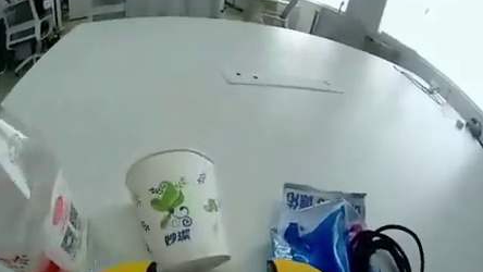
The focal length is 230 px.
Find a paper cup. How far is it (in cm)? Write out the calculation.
Location: (173, 186)
Edge pixels: (138, 219), (219, 205)
Apparent size = √((219 - 138)² + (219 - 205)²) = 82 px
Real size ≈ 5.7 cm
Depth = focal length · real size / apparent size = 230 · 5.7 / 82 = 16.0 cm
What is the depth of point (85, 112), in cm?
29.2
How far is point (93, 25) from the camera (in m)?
0.668
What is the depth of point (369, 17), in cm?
197.4
